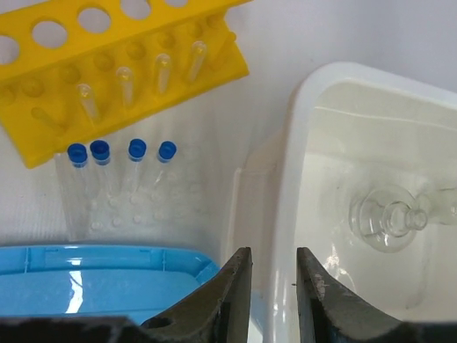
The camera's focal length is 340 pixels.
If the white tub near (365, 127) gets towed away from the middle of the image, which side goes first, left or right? Right
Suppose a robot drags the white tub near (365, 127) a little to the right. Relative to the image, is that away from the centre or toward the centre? Away from the centre
